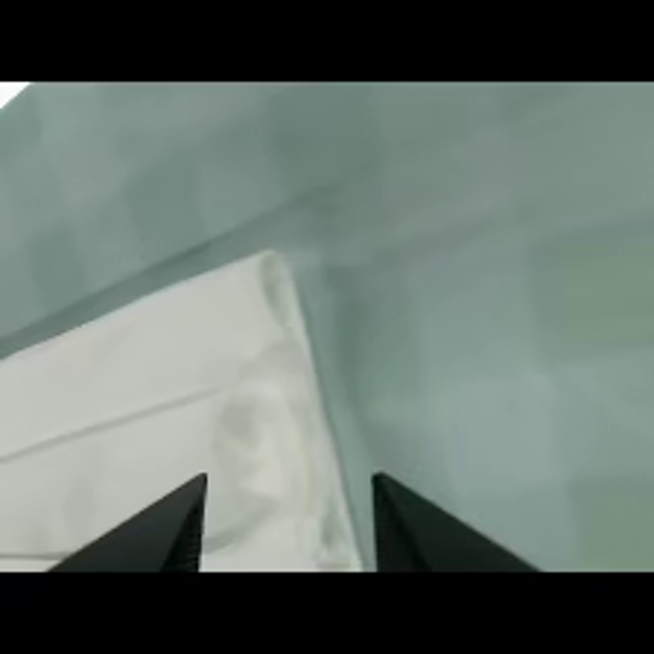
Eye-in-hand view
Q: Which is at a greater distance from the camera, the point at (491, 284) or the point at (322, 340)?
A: The point at (322, 340).
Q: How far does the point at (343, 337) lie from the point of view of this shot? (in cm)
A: 27.7 centimeters.
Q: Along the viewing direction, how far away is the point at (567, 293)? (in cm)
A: 22.4 centimeters.
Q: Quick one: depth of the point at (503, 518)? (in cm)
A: 25.7 centimeters.
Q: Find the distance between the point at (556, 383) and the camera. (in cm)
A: 23.4 centimeters.
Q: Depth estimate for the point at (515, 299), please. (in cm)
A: 23.4 centimeters.
